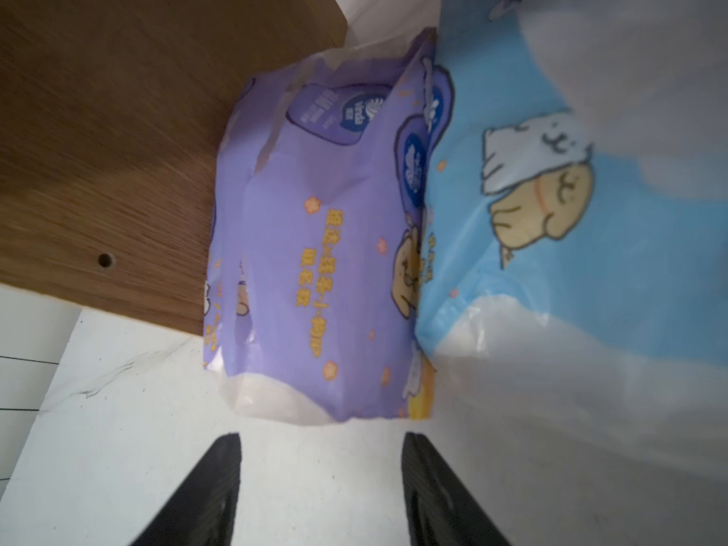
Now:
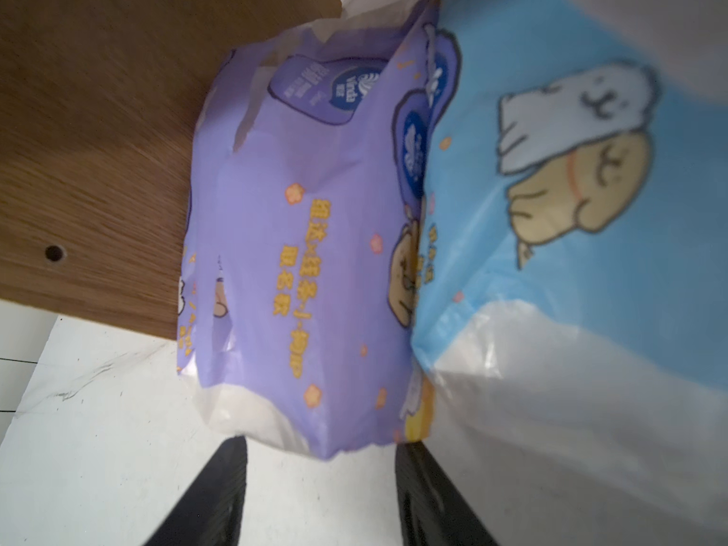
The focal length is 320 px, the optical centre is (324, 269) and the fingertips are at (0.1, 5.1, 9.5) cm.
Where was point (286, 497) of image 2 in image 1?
[304, 477]
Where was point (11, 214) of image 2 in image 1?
[71, 227]
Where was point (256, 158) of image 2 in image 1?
[277, 176]
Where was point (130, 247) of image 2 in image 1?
[165, 253]
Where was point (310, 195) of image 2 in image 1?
[326, 206]
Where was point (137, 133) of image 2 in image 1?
[170, 153]
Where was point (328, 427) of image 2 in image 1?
[343, 396]
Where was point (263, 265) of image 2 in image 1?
[286, 265]
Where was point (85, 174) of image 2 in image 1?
[129, 191]
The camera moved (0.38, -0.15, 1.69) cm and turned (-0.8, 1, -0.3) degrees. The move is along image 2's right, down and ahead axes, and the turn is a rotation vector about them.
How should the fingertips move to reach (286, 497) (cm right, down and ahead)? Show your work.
Match in image 1: (304, 477)
Lens distortion: small
With the camera's turn undone = (304, 477) rotated by (0.8, -1, 0.3) degrees = (298, 471)
Disparity in y = 471 - 497 = -26 px
Pixels from centre = 471 - 269 = 202 px
Depth = (focal length * move down - pixels from centre * move ahead) / disparity = (320 * (-0.15) - 202 * 1.69) / (-26) = (-48 - 341.38) / (-26) = -389.38 / (-26) = 15.0 cm
Right of the camera ~ -1.7 cm
Down from the camera ~ 10.0 cm
From the fingertips = (right, down, depth) - fingertips = (-1.7, 10.0, 15.0) - (0.1, 5.1, 9.5) = (-1.8, 4.9, 5.5) cm
Between the fingers? no
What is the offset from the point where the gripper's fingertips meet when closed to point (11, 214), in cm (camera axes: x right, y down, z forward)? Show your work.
Match in image 1: (71, 227)
Lens distortion: small
With the camera's turn undone = (71, 227) rotated by (0.8, -1, 0.3) degrees = (62, 220)
Disparity in x = 62 - 11 = 51 px
Pixels from centre = 62 - 324 = -262 px
Depth = (focal length * move right - pixels from centre * move ahead) / disparity = (320 * 0.38 - (-262) * 1.69) / 51 = (121.6 - (-442.78)) / 51 = 564.38 / 51 = 11.1 cm
Right of the camera = (x - centre x) * depth / focal length = (11 - 324) * 11.1 / 320 = -10.9 cm
Down from the camera = (y - centre y) * depth / focal length = (214 - 269) * 11.1 / 320 = -1.9 cm
From the fingertips = (right, down, depth) - fingertips = (-10.9, -1.9, 11.1) - (0.1, 5.1, 9.5) = (-11.0, -7.0, 1.6) cm
Between the fingers? no
